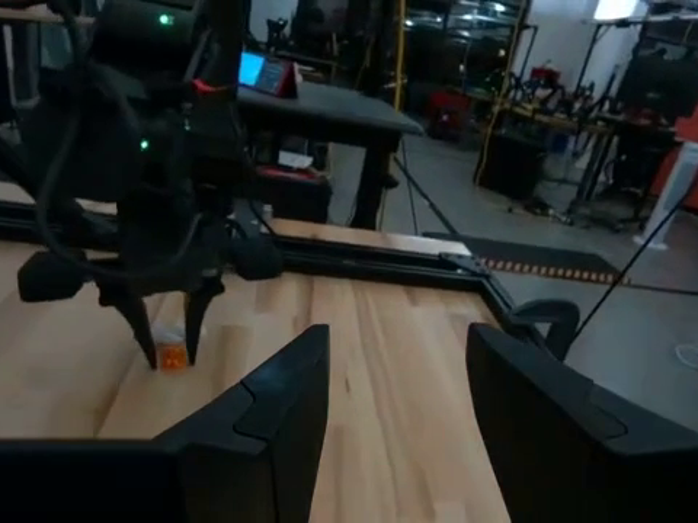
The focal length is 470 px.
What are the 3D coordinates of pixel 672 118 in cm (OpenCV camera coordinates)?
(266.2, -117.9, 381.5)

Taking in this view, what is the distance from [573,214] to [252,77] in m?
3.900

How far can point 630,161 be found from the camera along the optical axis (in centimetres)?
420.2

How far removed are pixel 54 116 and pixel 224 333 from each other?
248 millimetres

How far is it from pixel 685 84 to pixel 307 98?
3.992 metres

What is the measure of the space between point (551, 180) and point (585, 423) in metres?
5.180

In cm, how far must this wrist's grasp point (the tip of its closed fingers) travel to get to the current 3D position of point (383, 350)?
37.8

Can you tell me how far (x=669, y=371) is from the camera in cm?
219.4

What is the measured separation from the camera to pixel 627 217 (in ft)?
13.863

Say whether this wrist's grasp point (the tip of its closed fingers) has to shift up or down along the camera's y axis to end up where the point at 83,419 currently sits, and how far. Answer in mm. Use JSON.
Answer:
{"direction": "down", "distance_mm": 94}

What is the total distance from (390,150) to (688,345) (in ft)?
7.702

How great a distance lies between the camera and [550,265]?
317.0 cm

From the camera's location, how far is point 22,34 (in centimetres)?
292.1

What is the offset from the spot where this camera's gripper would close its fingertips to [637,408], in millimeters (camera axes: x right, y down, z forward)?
(29, 2, -43)

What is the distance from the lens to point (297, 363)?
0.271 ft

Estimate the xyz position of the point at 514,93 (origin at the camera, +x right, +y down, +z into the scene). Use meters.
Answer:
(1.750, -1.781, 4.961)

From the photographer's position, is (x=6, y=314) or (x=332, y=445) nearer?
(x=332, y=445)

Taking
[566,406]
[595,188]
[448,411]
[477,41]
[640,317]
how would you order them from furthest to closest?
[477,41] > [595,188] > [640,317] > [448,411] > [566,406]

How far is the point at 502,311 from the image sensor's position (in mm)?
571

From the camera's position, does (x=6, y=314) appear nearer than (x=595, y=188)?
Yes

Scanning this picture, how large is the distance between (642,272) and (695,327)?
69.6 centimetres

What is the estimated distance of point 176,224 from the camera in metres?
0.334

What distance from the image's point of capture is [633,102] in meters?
3.965

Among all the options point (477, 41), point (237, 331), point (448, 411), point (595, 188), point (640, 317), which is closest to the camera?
point (448, 411)

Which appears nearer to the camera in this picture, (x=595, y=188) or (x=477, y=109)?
(x=595, y=188)

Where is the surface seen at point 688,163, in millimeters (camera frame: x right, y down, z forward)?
(2688, -777, 3667)

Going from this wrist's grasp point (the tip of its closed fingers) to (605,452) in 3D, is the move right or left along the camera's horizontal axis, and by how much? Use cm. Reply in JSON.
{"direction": "right", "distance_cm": 2.0}
